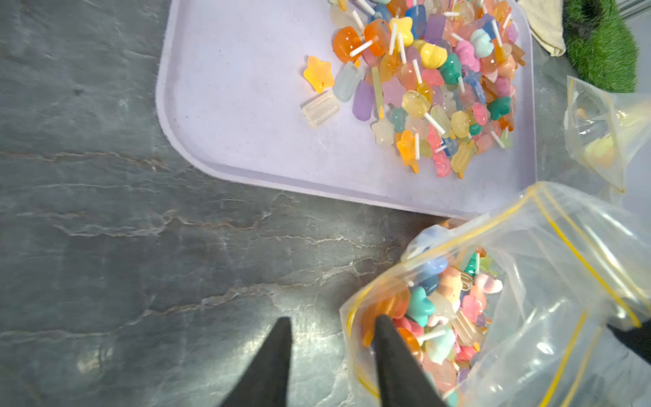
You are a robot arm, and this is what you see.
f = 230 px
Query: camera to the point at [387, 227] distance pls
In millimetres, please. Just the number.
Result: 179
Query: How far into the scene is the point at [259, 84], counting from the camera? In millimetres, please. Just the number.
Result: 135
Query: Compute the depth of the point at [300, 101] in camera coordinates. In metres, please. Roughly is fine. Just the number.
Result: 0.15
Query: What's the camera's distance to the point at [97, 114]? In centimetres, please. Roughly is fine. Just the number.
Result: 10
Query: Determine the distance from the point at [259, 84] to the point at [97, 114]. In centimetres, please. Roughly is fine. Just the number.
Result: 8
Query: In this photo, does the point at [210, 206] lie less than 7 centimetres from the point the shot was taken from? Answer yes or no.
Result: no
